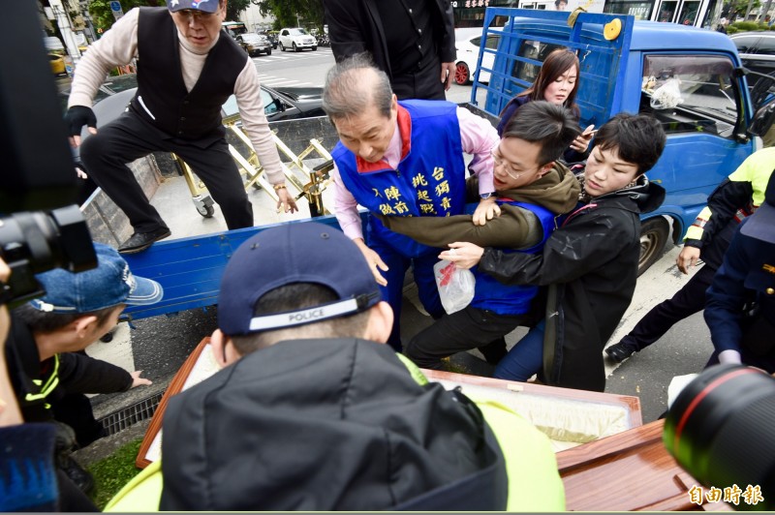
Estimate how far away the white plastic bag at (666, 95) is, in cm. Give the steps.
Endpoints: (650, 98), (682, 98)
Physical size ≈ 24.2 cm
Size in the image = 682 − 650 = 32 px
Focal length ≈ 420 px
Distance from the camera = focal length × physical size ÷ size in the image = 420 × 24.2 ÷ 32 = 317.6 cm
